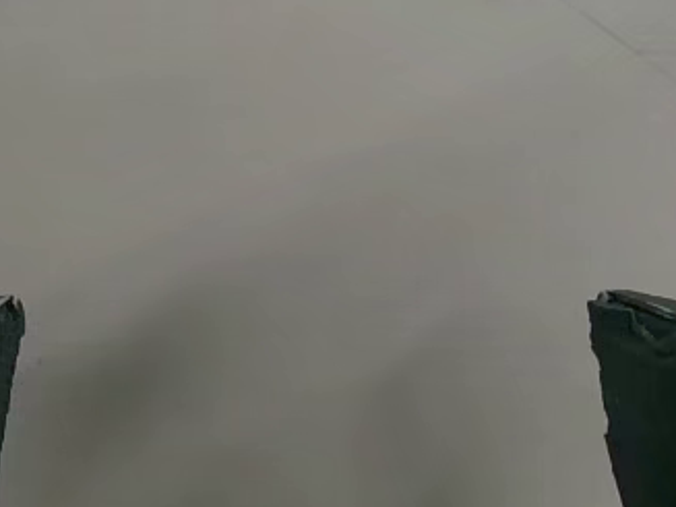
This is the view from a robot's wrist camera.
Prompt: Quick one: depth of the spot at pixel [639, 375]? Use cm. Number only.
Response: 9.3

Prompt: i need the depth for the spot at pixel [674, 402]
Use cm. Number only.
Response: 8.5

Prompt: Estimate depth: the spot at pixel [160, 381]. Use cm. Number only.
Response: 14.6

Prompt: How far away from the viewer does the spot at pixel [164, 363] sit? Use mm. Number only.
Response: 149

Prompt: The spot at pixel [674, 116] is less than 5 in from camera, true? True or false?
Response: false

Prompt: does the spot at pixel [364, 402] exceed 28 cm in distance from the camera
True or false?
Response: false

